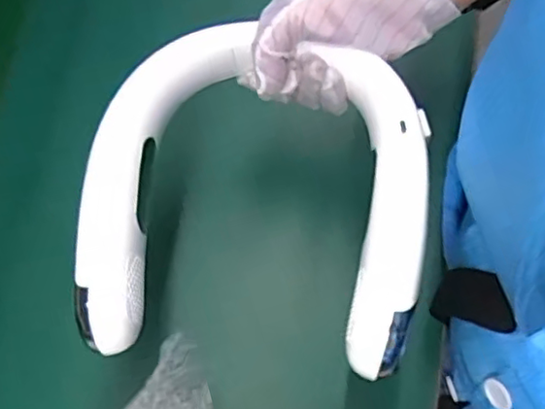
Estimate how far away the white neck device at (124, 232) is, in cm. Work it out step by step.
Edge pixels: (78, 210), (429, 210)
Real span ≈ 19.5 cm
Span in pixels = 429 − 78 = 351 px
Focal length ≈ 630 px
Distance from the camera = focal length × real span ÷ span in pixels = 630 × 19.5 ÷ 351 = 35.0 cm
